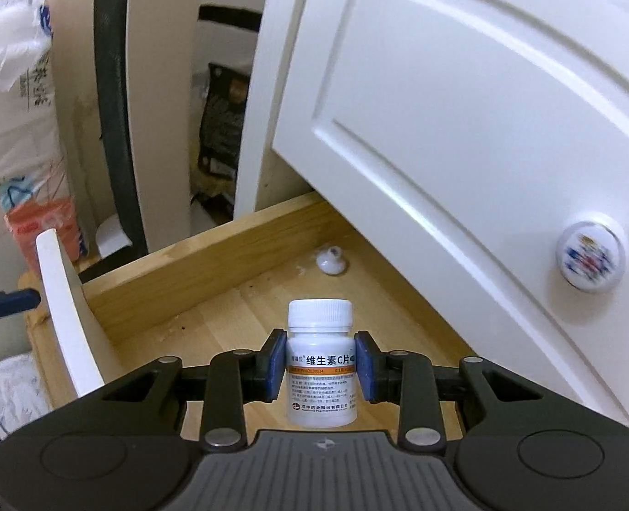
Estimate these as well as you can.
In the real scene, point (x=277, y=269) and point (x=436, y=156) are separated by 21.1 cm, point to point.
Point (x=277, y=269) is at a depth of 32.8 cm.
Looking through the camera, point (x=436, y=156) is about 14.8 cm away.
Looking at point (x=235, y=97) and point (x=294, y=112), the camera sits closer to point (x=294, y=112).
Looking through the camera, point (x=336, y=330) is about 12.6 cm away.
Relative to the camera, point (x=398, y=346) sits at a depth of 30.1 cm.
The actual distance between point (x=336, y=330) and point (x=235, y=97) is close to 42.1 cm.
